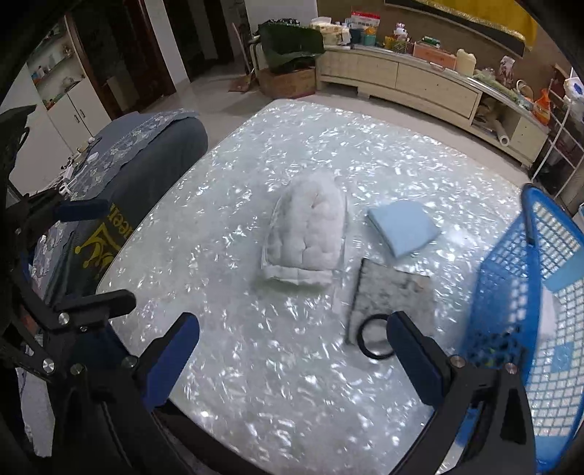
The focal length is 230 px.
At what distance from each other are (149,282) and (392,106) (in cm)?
158.4

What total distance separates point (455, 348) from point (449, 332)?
21 mm

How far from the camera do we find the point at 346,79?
1.154 m

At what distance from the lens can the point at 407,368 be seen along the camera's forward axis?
79 millimetres

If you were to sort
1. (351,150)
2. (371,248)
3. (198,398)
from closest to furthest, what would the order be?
(198,398) < (371,248) < (351,150)

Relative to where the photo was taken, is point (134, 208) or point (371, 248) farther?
point (134, 208)

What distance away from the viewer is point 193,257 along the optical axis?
0.266 m

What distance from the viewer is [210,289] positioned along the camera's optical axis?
0.243 metres

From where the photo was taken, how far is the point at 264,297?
23.3 centimetres

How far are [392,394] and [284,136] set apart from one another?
414mm

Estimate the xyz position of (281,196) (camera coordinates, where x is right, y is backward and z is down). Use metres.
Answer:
(-0.016, -0.287, -0.069)

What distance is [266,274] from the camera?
0.764ft

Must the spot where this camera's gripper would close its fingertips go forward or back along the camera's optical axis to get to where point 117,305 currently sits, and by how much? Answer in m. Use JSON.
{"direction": "back", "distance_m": 0.033}

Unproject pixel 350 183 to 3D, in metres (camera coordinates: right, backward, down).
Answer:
(0.079, -0.299, -0.092)

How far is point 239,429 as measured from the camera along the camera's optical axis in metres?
0.166

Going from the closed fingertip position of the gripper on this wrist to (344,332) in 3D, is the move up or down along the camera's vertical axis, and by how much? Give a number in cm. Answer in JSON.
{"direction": "down", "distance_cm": 4.6}

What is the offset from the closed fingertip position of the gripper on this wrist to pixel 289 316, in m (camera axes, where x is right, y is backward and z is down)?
(-0.006, -0.091, 0.032)

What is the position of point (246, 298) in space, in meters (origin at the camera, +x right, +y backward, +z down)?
(-0.050, -0.234, 0.053)

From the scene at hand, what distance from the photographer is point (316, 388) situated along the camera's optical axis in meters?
0.183

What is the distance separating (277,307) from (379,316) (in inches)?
4.06

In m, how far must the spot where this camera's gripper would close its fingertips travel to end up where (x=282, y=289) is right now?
0.107

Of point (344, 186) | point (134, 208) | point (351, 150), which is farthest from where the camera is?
point (134, 208)

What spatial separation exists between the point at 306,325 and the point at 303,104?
45.4cm

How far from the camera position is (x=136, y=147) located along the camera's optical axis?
45.6cm

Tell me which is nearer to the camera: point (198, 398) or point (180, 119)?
point (198, 398)

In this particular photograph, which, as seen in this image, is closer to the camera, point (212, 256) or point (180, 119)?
point (212, 256)

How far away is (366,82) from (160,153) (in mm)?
1329
